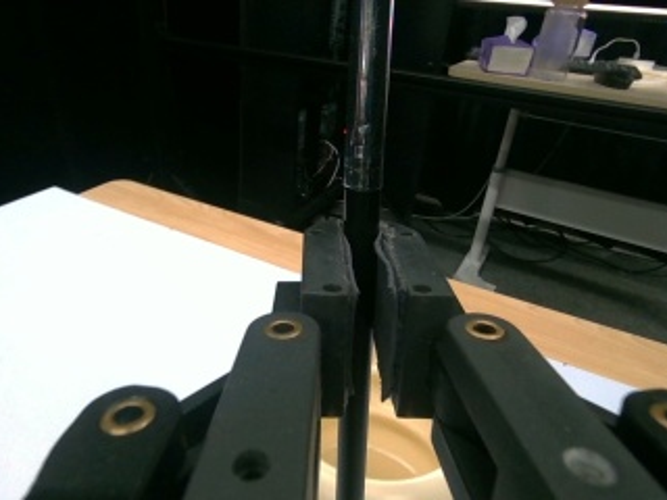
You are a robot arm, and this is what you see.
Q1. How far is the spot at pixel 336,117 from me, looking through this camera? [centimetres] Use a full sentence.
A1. Looking through the camera, the spot at pixel 336,117 is about 197.7 centimetres away.

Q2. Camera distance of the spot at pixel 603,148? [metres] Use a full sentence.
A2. Relative to the camera, the spot at pixel 603,148 sits at a depth of 1.410 metres.

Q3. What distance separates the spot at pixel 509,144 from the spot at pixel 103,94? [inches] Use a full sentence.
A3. The direct distance between the spot at pixel 509,144 and the spot at pixel 103,94 works out to 49.5 inches.

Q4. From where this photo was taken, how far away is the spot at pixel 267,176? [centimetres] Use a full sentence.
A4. Looking through the camera, the spot at pixel 267,176 is about 158.5 centimetres away.

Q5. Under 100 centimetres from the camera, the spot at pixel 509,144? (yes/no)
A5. no

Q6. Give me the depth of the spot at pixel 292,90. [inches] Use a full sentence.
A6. The camera is separated from the spot at pixel 292,90 by 57.1 inches.

